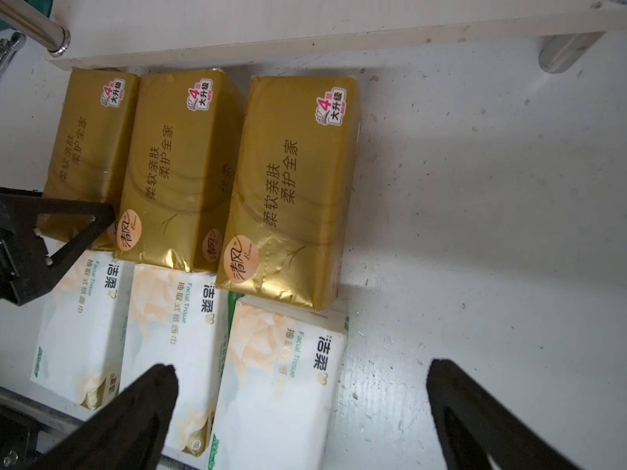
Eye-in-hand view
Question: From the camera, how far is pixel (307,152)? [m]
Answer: 0.182m

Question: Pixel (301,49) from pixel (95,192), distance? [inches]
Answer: 8.2in

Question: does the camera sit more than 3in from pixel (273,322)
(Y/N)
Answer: Y

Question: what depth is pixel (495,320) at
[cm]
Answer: 22.1cm

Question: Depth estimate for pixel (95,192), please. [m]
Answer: 0.217m

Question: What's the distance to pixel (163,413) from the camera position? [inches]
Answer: 3.5in

